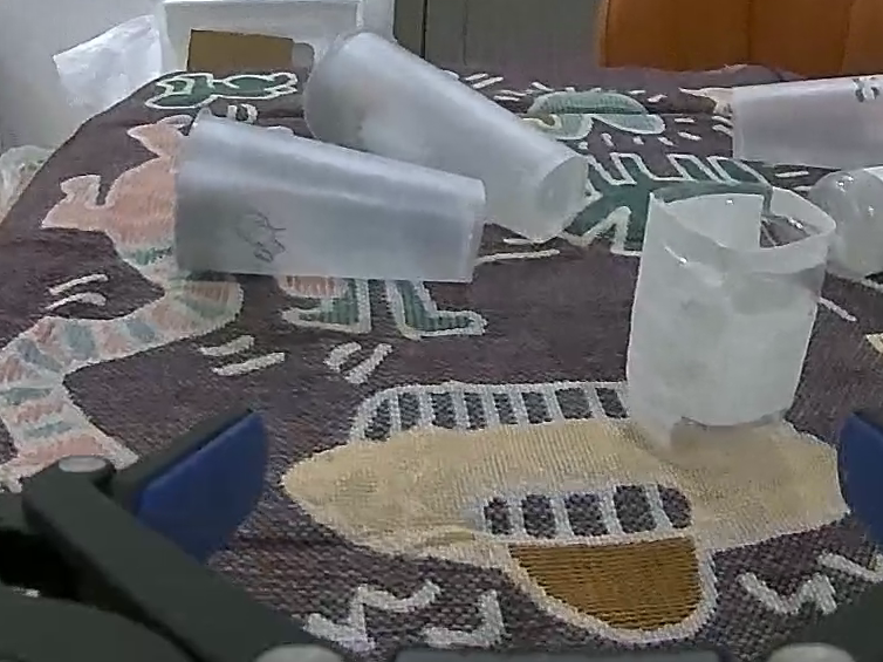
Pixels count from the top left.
### Relative to the cup, is steering to the right a move away from or toward it?
away from

### Using clock directions with 12 straight ahead, is the cup nearer 9 o'clock or 3 o'clock for someone behind the camera facing the same way?
9 o'clock

